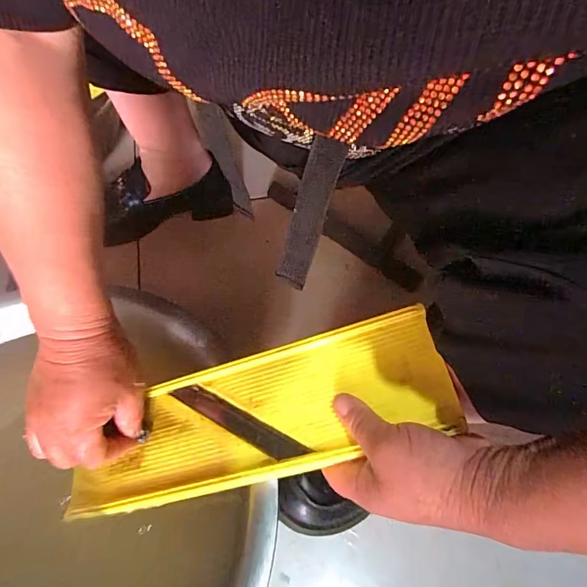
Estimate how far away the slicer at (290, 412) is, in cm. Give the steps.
Edges: (74, 472), (452, 379)
Real size ≈ 32.1 cm
Size in the image = √((452 − 74)² + (472 − 379)²) = 389 px
Focal length ≈ 400 px
Depth = focal length × real size ÷ size in the image = 400 × 32.1 ÷ 389 = 33.0 cm
